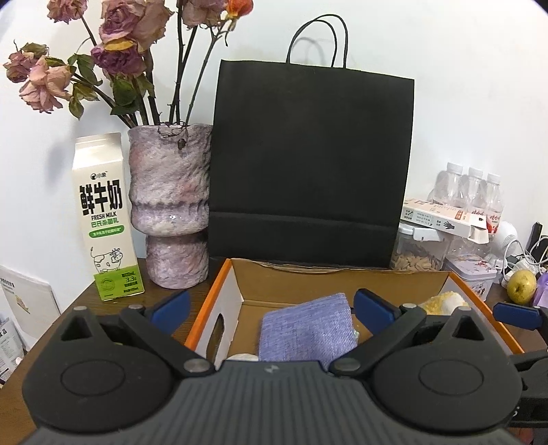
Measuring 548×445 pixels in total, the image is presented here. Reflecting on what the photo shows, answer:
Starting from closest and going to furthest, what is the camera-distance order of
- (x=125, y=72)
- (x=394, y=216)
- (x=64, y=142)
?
(x=125, y=72) → (x=394, y=216) → (x=64, y=142)

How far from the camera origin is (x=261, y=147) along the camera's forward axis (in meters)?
0.30

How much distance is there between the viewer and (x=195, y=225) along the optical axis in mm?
330

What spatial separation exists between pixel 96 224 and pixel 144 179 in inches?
3.50

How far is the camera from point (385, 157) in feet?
0.94

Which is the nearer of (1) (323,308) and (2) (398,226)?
(1) (323,308)

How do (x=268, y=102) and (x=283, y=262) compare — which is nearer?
(x=268, y=102)

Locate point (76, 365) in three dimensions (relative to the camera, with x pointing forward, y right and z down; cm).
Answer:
(4.6, -5.3, 3.7)

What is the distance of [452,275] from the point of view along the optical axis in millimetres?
301

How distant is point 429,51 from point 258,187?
418 millimetres

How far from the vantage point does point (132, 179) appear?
303 mm

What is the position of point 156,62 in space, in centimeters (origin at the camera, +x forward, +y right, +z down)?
(34.9, -20.6, -29.4)

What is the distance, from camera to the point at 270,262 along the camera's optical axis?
1.098 feet

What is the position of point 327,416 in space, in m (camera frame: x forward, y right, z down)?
(0.041, 0.011, 0.039)

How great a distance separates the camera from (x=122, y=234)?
30.2cm

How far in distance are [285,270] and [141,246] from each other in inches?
9.63

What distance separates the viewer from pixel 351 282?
32.4 centimetres

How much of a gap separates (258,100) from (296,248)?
7.65 inches

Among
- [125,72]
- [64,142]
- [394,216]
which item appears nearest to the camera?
[125,72]

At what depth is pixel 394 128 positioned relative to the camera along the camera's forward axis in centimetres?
27.2

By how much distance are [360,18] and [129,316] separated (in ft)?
1.66

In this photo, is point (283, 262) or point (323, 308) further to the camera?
point (283, 262)

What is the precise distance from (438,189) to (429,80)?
209 millimetres
